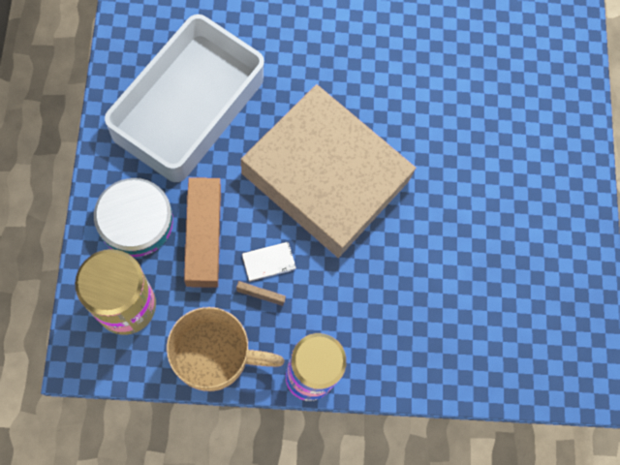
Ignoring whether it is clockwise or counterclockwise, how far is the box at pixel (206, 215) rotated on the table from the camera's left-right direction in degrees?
90°
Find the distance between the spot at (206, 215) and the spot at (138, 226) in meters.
0.077 m
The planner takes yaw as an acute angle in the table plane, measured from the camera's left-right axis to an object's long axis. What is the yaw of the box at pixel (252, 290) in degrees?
17°
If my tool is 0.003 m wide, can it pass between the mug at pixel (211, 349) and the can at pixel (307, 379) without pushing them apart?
yes
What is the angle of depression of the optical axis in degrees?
73°
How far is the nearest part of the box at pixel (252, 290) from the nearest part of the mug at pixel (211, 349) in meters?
0.038 m
